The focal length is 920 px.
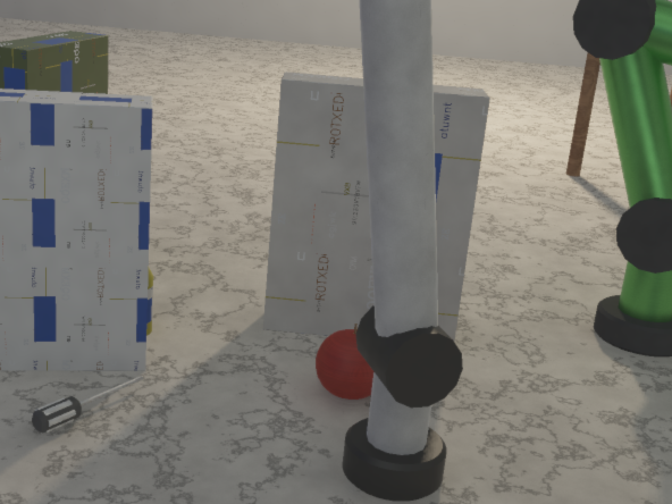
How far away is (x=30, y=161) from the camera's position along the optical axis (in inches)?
32.80

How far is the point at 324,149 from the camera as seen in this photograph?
977mm

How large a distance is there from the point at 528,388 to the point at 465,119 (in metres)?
0.29

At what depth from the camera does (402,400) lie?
728mm

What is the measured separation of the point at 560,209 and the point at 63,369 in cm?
101.3

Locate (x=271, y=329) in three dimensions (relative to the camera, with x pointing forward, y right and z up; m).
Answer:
(1.048, -0.073, -0.088)

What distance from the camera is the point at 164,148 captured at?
1815 mm

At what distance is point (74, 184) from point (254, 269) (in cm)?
41.1

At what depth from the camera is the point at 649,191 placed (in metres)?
1.05

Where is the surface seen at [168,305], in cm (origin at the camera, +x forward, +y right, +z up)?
(108.7, -19.9, -6.4)

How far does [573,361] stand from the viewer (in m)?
1.05

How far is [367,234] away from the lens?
100.7 cm

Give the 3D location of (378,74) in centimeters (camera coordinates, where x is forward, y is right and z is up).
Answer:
(65.1, 3.0, 12.5)

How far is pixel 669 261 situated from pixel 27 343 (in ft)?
2.28

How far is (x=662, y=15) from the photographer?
3.311ft

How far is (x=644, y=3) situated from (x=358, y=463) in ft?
1.92

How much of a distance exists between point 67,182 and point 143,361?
0.653 feet

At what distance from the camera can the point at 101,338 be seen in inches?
35.65
